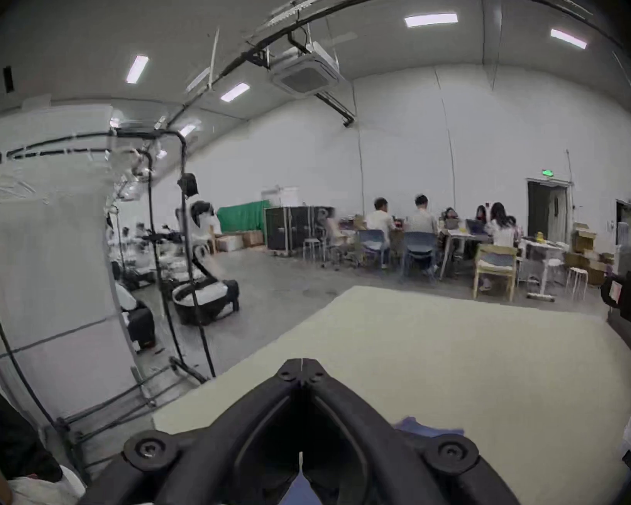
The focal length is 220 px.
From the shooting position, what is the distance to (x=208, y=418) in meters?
0.456

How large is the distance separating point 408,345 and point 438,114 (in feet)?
20.899

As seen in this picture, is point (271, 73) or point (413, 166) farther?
point (413, 166)

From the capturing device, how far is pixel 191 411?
472 mm

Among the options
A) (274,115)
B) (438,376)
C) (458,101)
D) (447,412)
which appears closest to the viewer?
(447,412)

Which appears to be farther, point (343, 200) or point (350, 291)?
point (343, 200)

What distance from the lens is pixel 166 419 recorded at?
41.8 cm

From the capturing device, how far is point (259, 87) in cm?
571.6

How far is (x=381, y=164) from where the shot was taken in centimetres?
580.4

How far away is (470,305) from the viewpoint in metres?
1.113

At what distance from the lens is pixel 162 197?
742.5 centimetres

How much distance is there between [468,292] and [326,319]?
8.376 ft

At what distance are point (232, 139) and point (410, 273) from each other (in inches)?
347.84

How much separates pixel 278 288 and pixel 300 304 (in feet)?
2.450

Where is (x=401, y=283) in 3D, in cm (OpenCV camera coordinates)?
(130.6, 45.6, 314.9)

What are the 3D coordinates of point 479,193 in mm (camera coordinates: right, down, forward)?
(4182, -1568, 4516)

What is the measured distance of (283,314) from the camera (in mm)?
2293

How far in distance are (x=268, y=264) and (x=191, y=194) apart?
3124mm

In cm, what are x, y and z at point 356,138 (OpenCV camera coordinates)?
(127.2, -346.5, 603.9)

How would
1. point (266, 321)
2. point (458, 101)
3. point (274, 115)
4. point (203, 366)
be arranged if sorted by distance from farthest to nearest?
point (274, 115) > point (458, 101) > point (266, 321) > point (203, 366)

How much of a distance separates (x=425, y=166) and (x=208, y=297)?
5.793 metres

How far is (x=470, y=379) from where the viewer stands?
542 mm
